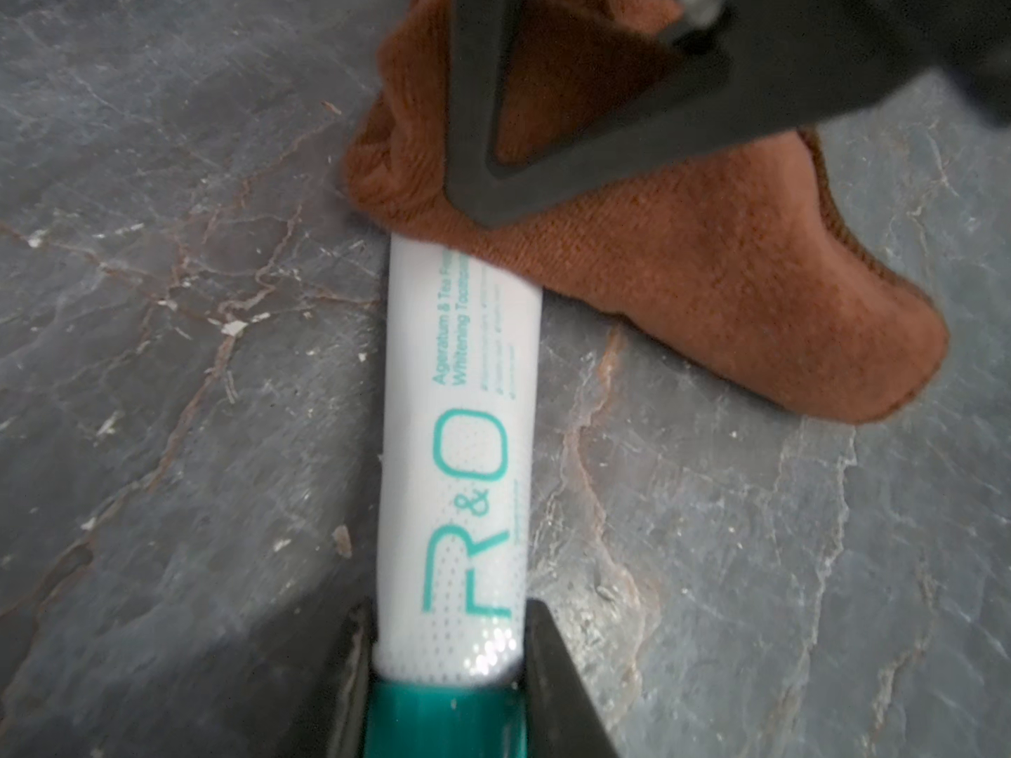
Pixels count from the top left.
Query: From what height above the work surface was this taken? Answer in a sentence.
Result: The lens's height over the work surface is 11.1 centimetres.
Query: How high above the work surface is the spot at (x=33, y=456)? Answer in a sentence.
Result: Measured up from the work surface, the spot at (x=33, y=456) is at 0.0 centimetres.
